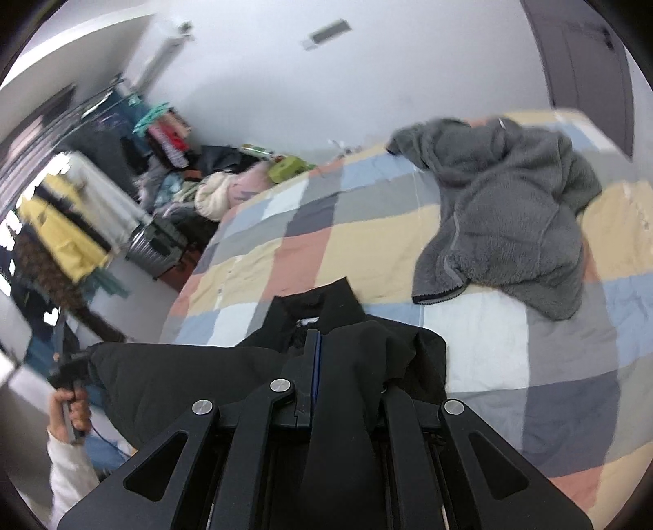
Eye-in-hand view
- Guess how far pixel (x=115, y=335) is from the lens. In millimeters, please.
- The depth is 1019 mm.
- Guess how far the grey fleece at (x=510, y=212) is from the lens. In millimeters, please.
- The depth is 297 mm.
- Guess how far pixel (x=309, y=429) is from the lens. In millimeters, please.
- The depth is 67 mm.
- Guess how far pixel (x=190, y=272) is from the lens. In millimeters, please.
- The depth is 1776 mm.
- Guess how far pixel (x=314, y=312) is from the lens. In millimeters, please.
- The depth is 477 mm.
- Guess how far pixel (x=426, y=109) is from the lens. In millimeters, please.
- The depth is 1306 mm.
